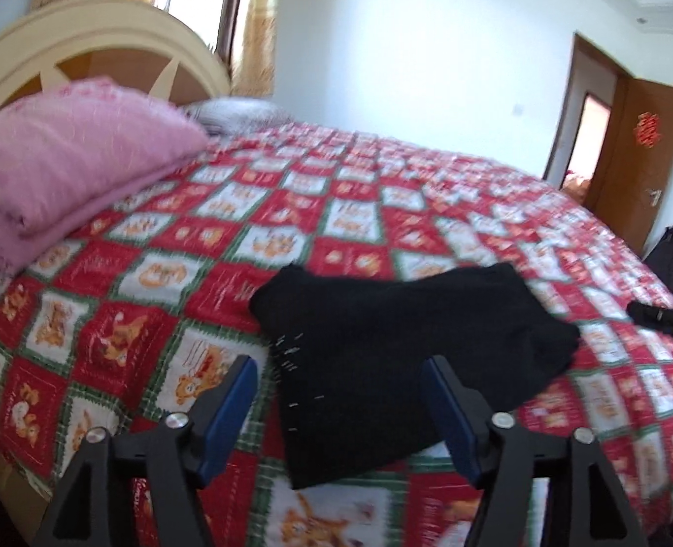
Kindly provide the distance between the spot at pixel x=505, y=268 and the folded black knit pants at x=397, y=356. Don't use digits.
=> Seven inches
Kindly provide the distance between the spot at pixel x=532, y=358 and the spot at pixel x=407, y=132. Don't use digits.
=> Ninety inches
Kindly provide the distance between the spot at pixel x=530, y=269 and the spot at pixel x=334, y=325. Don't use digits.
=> Sixteen inches
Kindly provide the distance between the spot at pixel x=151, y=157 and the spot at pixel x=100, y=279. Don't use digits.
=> Twelve inches
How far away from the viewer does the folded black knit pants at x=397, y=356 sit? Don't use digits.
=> Seven inches
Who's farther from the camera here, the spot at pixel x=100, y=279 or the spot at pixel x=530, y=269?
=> The spot at pixel x=530, y=269
